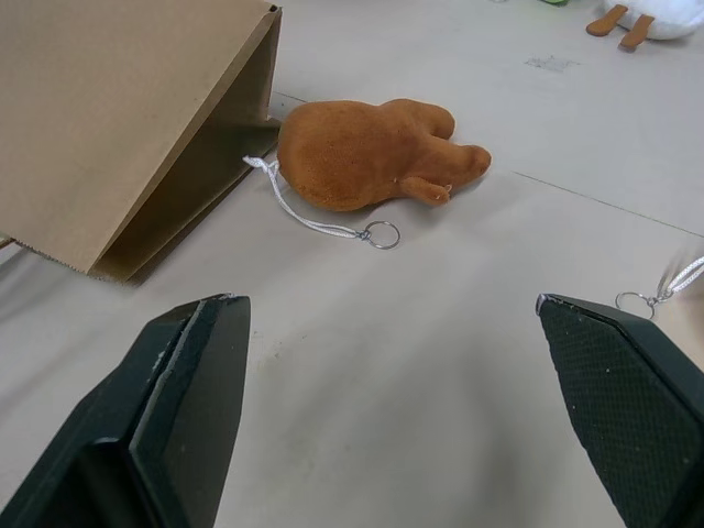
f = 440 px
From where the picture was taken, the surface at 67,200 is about 0.180 meters away.
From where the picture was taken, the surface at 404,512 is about 0.132 meters away.
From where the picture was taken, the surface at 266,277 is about 0.195 meters away.
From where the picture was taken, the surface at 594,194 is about 0.225 meters away.
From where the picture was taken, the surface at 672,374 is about 0.064 meters away.
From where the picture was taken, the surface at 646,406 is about 0.066 meters away.
